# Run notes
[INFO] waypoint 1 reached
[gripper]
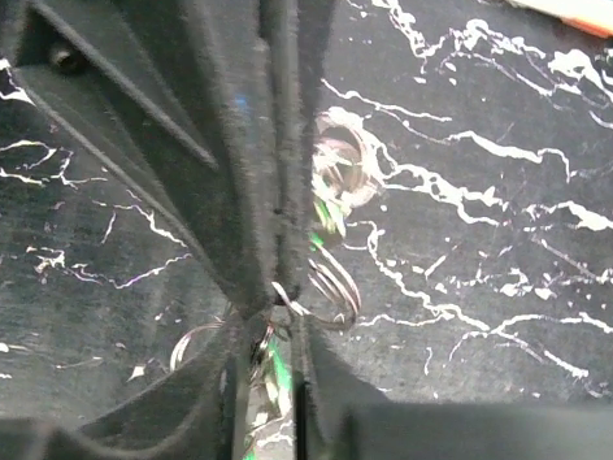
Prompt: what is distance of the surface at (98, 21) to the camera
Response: 4.5 inches

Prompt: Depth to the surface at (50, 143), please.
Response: 10.5 inches

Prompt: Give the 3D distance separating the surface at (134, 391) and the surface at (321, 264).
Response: 4.1 inches

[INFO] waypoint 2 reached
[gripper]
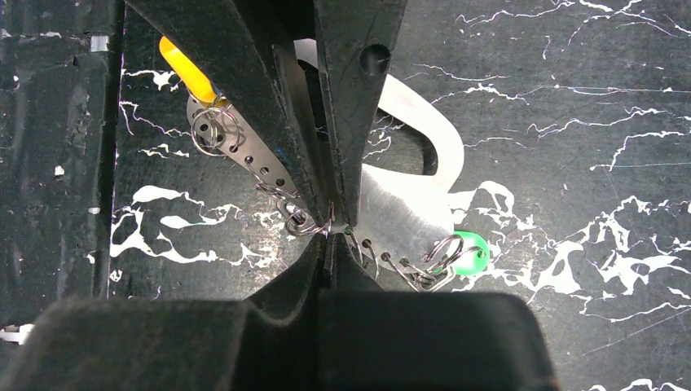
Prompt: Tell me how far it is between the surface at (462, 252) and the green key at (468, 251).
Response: 0.2 inches

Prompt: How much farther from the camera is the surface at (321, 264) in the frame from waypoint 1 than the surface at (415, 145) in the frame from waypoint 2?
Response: 3.5 inches

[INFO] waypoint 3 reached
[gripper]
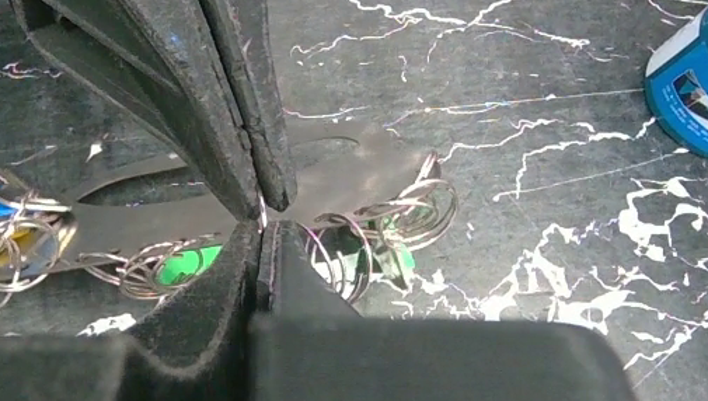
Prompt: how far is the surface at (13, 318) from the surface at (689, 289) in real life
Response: 10.4 inches

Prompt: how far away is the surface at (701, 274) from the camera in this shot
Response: 10.5 inches

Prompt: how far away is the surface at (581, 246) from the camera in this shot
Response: 10.2 inches

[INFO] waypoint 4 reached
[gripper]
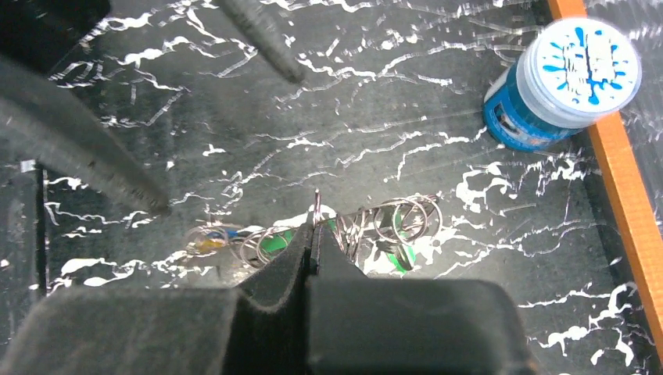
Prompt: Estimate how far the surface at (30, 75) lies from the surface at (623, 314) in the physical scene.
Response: 13.9 inches

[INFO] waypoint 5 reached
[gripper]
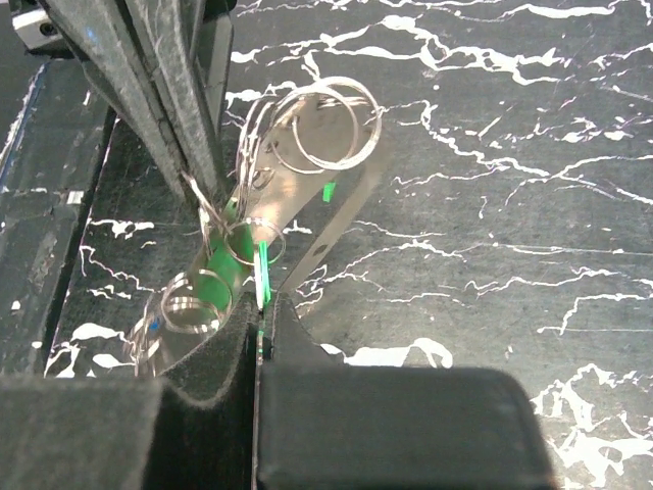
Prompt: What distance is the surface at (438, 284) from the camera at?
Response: 9.2 inches

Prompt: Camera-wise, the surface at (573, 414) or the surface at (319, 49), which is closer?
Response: The surface at (573, 414)

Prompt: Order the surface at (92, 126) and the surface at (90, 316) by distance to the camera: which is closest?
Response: The surface at (90, 316)

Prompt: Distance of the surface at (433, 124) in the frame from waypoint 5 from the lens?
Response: 10.6 inches

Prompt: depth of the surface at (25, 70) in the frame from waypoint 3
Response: 9.4 inches

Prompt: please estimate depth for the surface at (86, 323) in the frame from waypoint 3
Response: 8.4 inches

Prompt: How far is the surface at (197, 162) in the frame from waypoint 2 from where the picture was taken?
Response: 7.5 inches

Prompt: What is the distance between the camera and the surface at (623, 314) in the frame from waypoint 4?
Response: 9.4 inches

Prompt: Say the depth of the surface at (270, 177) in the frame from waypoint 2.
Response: 6.5 inches

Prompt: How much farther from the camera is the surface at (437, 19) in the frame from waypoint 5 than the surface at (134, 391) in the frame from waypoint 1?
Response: 2.6 inches

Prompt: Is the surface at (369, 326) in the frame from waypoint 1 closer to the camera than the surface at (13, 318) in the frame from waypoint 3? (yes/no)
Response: No

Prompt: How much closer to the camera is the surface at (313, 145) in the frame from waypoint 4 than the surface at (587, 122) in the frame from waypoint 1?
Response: 4.7 inches

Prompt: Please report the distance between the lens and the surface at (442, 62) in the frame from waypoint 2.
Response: 7.5 inches

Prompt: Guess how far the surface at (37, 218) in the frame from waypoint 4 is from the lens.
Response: 10.0 inches

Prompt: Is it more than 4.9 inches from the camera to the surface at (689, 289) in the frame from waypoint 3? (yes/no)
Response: Yes

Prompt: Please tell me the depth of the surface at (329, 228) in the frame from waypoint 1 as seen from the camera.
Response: 11.4 inches

